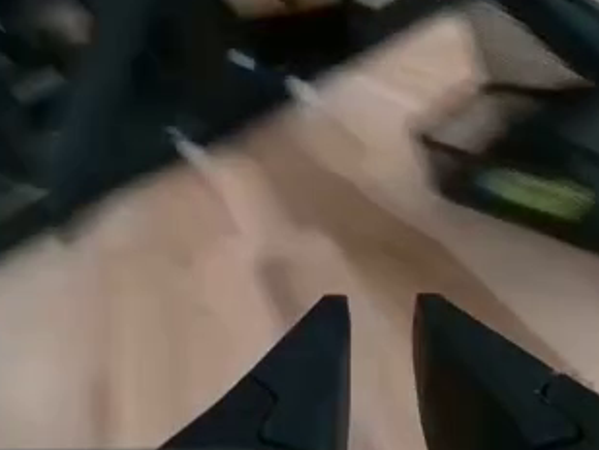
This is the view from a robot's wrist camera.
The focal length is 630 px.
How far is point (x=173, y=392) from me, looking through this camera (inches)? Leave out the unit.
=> 11.6
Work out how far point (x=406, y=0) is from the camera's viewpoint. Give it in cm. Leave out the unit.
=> 57.8
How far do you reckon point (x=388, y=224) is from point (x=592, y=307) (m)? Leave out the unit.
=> 0.122
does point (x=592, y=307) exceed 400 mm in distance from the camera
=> no
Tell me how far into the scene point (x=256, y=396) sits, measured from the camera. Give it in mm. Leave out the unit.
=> 69
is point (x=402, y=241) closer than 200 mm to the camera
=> no
